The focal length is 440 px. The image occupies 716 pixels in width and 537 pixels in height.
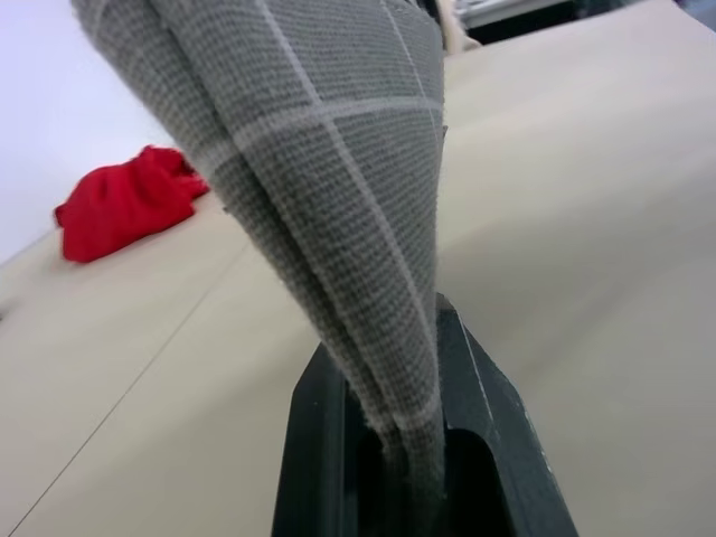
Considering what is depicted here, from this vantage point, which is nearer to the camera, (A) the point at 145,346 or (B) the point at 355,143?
(B) the point at 355,143

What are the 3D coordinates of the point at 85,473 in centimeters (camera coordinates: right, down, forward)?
(-13.1, 9.8, 21.0)

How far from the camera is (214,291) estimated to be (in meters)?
0.323

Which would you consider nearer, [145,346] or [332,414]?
[332,414]

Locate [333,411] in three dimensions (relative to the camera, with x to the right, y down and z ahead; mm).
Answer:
(-3, 20, 63)

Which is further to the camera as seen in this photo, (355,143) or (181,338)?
(181,338)

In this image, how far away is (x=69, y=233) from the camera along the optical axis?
0.456 meters

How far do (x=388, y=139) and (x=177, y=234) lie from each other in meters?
0.453

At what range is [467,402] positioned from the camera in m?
0.062

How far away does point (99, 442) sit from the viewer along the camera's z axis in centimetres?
22.6

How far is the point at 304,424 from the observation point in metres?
0.063

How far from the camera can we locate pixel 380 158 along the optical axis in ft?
0.198

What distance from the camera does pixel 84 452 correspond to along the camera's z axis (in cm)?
22.3

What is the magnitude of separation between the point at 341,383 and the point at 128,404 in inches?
8.85

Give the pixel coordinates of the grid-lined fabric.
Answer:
(335, 168)

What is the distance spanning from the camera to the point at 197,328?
28.9 centimetres

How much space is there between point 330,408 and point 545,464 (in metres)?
0.030

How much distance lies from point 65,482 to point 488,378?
231 mm
